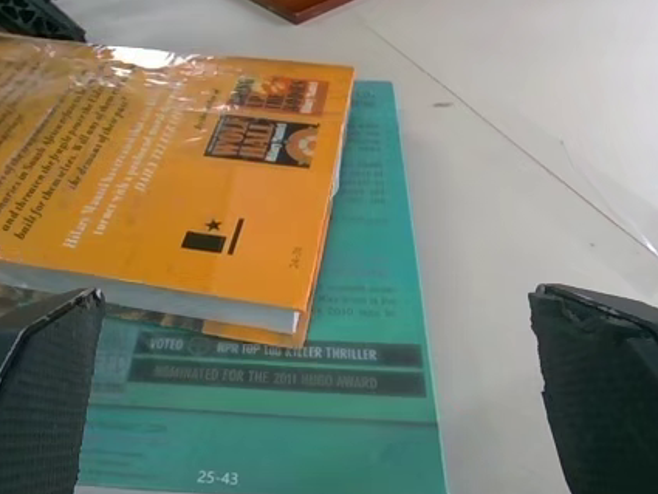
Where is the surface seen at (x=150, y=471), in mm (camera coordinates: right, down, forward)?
(-61, 77, 204)

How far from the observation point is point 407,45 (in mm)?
434

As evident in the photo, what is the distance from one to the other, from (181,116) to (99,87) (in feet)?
0.17

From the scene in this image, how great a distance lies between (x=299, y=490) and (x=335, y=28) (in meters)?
0.35

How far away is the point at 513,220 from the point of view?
319mm

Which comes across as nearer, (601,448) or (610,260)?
(601,448)

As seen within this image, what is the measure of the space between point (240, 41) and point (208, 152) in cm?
19.8

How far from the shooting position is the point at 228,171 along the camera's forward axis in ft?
0.86

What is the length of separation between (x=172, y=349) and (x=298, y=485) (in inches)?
2.77

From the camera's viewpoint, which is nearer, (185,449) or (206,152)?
(185,449)

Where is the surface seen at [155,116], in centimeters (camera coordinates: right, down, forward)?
(-8.3, -6.2, 28.5)

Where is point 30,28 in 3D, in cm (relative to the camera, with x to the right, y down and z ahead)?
(-19.5, -14.4, 37.8)

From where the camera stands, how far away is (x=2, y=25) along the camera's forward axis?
14.75 inches

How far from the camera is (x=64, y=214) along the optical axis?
9.39 inches

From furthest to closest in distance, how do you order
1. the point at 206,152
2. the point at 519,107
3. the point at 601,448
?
the point at 519,107 > the point at 206,152 > the point at 601,448

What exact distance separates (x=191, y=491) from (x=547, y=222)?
8.55 inches

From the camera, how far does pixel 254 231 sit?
23.9 cm

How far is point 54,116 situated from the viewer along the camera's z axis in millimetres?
281

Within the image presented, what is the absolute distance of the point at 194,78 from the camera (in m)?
0.31

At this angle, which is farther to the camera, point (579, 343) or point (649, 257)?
point (649, 257)

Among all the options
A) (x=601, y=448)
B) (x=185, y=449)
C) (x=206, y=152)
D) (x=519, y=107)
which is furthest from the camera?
(x=519, y=107)

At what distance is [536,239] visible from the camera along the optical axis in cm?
31.1

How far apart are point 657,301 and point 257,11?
33.7cm
